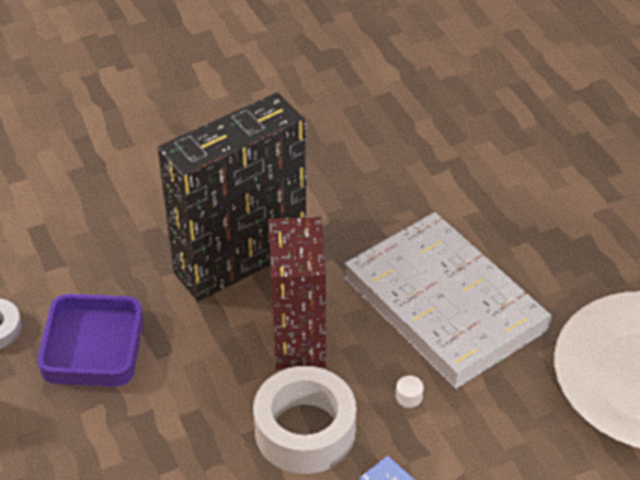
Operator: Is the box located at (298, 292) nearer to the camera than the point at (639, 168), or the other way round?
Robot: the box located at (298, 292)
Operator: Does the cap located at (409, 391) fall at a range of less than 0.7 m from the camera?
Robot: no
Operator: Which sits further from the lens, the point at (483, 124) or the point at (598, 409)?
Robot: the point at (483, 124)
